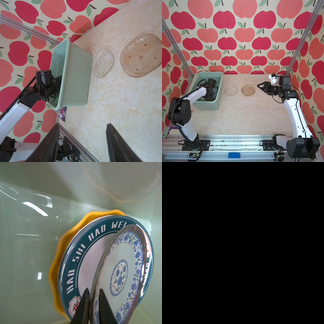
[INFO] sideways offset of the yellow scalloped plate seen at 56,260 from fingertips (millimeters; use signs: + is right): -49
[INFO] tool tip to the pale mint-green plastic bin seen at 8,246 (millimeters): 122
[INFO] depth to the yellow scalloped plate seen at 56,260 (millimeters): 121
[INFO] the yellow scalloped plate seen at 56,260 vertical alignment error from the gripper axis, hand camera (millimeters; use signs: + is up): +12
